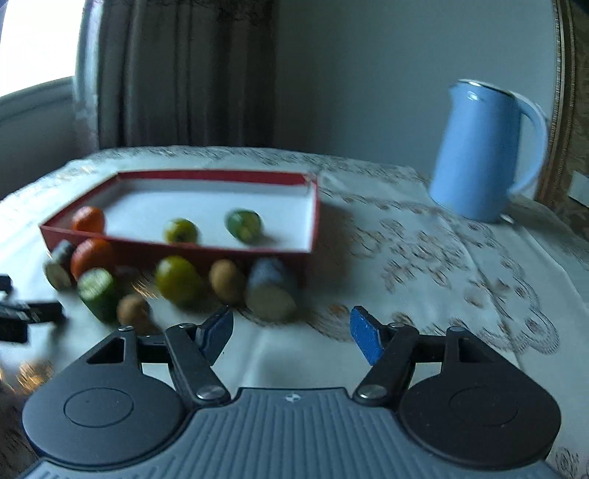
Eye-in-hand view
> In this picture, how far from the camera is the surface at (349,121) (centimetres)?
107.3
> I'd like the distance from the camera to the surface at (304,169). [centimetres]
51.1
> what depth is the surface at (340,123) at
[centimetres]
109.8
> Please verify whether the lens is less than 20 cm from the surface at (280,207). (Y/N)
N
